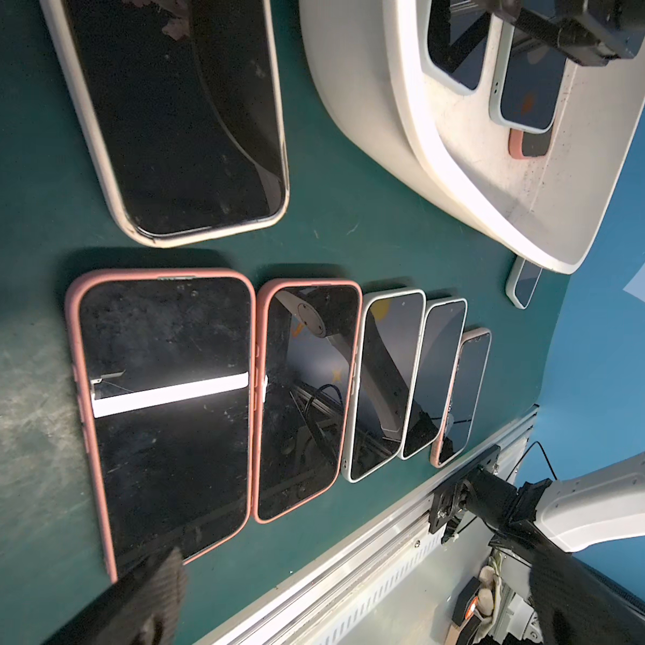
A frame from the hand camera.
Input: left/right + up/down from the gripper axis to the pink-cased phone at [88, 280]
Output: The gripper should go 9.7 centimetres left and 5.0 centimetres up.
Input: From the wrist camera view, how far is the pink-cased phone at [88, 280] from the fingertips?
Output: Around 12.6 centimetres to the pink-cased phone at [88, 280].
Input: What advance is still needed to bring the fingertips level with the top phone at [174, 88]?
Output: 9.3 centimetres along the approach axis.
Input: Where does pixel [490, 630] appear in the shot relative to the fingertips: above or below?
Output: In the shot, pixel [490, 630] is below the fingertips.
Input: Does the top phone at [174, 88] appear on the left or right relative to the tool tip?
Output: Left for the top phone at [174, 88].
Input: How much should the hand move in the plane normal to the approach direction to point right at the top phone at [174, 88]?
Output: The alignment correction needed for the top phone at [174, 88] in the gripper's frame is 6.6 centimetres left and 10.8 centimetres up.
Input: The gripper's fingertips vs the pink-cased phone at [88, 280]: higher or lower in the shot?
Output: The gripper's fingertips are lower in the shot.
